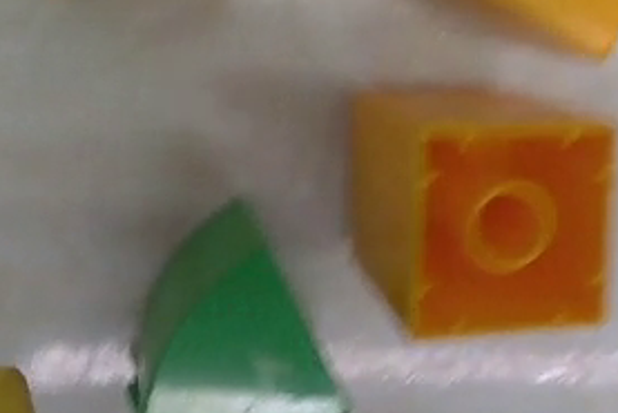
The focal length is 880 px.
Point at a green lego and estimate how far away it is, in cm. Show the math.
Location: (226, 353)
Endpoints: (130, 394), (297, 308)
Size in the image = sqrt((297 - 130)**2 + (394 - 308)**2) = 188 px
True size ~ 3.1 cm
Depth = focal length * true size / size in the image = 880 * 3.1 / 188 = 14.5 cm
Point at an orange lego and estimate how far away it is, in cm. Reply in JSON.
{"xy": [487, 213], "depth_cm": 13.6}
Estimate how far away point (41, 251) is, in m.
0.154
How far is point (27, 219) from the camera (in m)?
0.153
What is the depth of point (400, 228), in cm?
13.3
